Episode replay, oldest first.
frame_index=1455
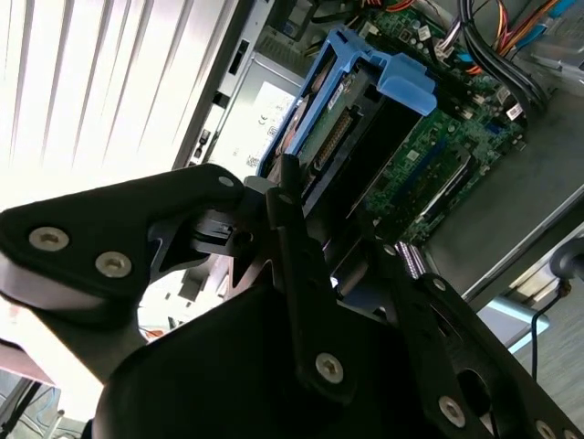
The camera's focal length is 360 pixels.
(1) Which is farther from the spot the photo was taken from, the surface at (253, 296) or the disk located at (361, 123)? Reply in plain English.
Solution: The more distant is the disk located at (361, 123).
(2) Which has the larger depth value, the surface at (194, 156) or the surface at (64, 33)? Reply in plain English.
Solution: It would be the surface at (64, 33).
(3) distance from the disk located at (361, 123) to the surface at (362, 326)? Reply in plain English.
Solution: About 6.9 cm, straight-line.
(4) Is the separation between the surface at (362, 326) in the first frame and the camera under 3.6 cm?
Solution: No
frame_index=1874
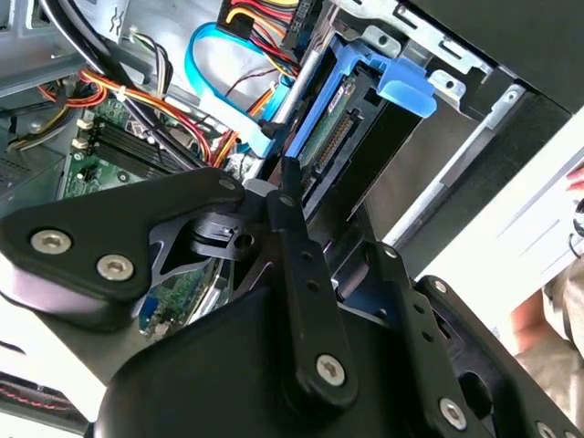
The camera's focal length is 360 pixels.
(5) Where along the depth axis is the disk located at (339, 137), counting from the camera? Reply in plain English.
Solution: 13.8 cm or so.
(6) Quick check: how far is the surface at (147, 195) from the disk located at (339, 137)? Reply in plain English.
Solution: The distance is about 7.7 cm.
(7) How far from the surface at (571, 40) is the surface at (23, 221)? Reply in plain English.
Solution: Close to 17.9 cm.
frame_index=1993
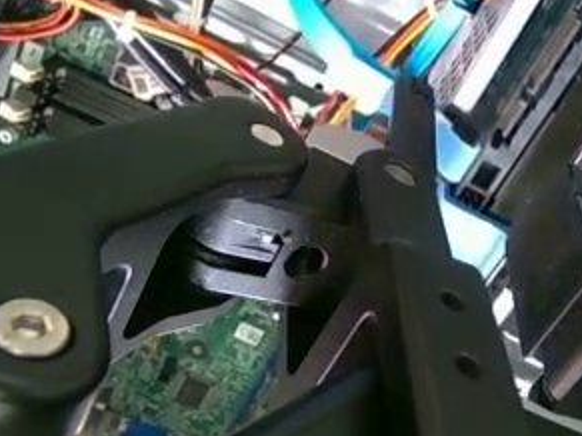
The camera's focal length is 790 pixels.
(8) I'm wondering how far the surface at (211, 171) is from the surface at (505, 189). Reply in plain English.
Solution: Estimated: 11.7 cm.
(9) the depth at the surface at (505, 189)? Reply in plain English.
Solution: It's about 19.8 cm away.
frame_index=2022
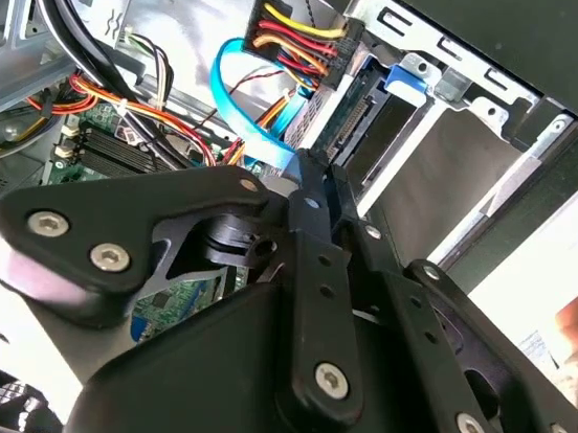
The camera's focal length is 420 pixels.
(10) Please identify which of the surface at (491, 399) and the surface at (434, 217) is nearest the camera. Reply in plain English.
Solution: It looks like the surface at (491, 399) is nearer.
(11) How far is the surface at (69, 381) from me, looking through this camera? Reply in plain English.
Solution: Estimated at 6.4 cm.
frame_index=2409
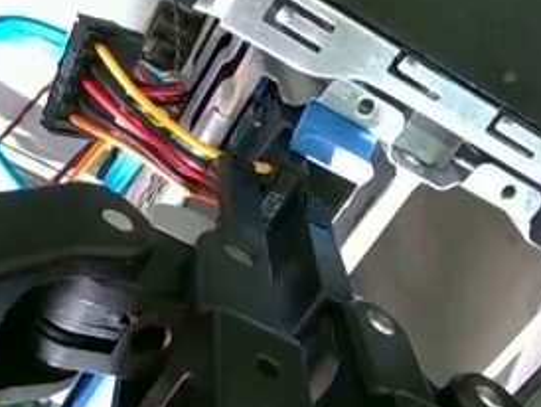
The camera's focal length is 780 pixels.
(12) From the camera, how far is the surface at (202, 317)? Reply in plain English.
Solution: Close to 10.0 cm.
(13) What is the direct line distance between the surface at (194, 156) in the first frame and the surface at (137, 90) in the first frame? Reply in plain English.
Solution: About 20.6 cm apart.
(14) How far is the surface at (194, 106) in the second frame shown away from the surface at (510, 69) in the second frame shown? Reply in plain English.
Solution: Roughly 25.4 cm.
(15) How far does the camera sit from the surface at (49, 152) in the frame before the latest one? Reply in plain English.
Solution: 35.1 cm, roughly.
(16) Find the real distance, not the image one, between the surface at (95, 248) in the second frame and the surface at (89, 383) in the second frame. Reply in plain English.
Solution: Somewhere around 2.4 cm.
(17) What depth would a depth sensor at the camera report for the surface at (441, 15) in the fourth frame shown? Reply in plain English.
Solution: Its depth is about 13.6 cm.
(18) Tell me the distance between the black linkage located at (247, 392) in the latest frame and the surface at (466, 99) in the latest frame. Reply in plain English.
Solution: Straight line: 7.8 cm.
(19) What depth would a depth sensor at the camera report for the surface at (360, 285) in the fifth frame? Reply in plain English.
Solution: Depth: 30.4 cm.
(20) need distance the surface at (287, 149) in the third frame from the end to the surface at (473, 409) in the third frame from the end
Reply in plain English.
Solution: Somewhere around 5.0 cm.
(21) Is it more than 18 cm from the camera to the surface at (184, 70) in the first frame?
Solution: Yes
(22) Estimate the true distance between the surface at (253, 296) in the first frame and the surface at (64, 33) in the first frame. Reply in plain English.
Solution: It's about 48.2 cm.
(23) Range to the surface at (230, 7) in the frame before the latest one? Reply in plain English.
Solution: The camera is 29.1 cm from the surface at (230, 7) in the frame before the latest one.
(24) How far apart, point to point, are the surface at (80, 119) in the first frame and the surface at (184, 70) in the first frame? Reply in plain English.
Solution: It comes to 16.1 cm.
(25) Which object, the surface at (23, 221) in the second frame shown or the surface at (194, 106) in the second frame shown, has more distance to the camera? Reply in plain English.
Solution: It would be the surface at (194, 106) in the second frame shown.
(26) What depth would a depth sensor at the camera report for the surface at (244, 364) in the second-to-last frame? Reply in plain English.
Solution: That's 7.0 cm.
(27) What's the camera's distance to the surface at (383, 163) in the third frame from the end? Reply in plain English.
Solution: 11.7 cm, roughly.
